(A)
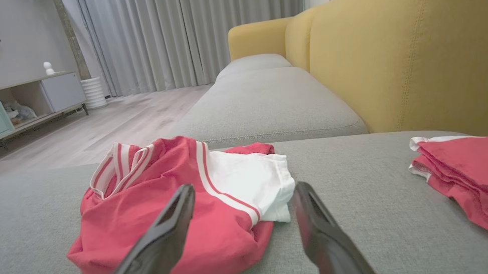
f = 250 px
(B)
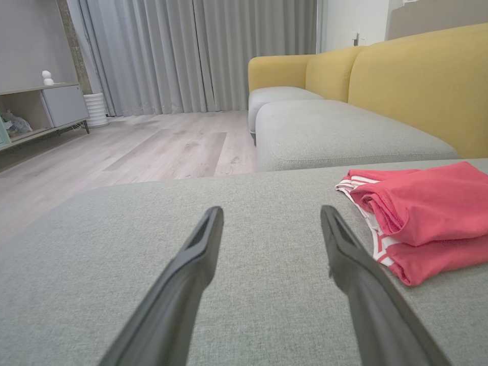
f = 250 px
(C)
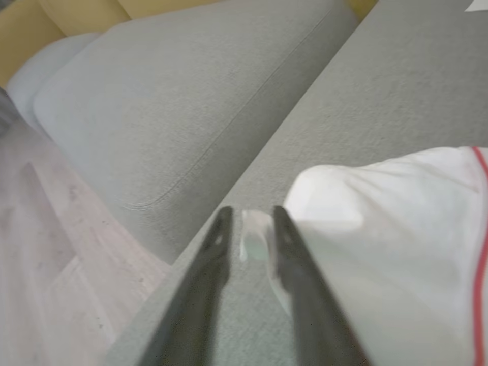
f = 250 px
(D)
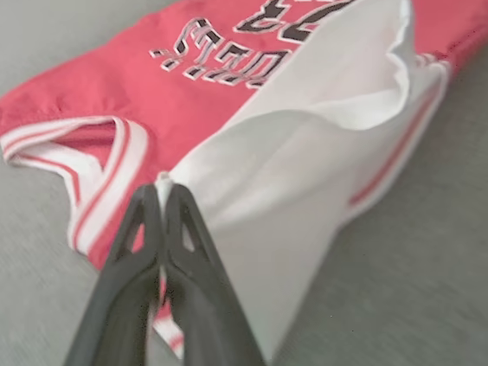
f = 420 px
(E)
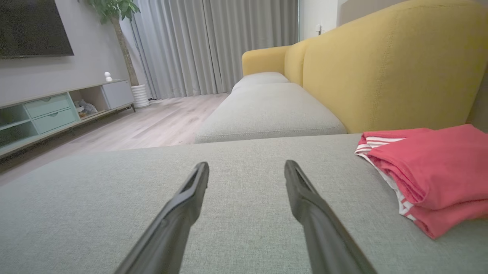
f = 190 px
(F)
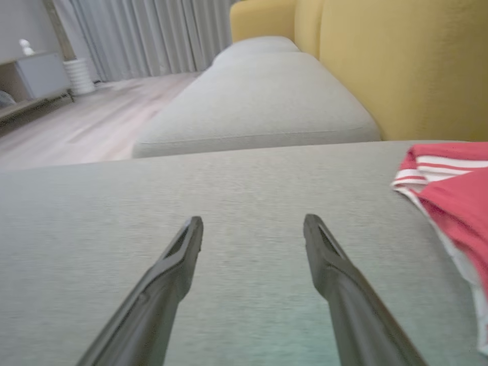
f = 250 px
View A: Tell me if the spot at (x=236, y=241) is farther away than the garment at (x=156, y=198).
no
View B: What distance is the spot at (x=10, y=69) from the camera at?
The camera is 87.4 inches from the spot at (x=10, y=69).
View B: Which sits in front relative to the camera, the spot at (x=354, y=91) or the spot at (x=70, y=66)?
Should be the spot at (x=354, y=91).
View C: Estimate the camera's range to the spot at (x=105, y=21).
Estimated at 49.5 inches.
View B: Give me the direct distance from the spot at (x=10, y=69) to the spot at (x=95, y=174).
Around 59.9 inches, point to point.
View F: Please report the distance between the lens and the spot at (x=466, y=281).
The spot at (x=466, y=281) sits about 5.9 inches away.
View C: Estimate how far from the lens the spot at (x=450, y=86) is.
I'd estimate 7.0 inches.
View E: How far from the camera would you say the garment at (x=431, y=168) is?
8.5 inches or so.
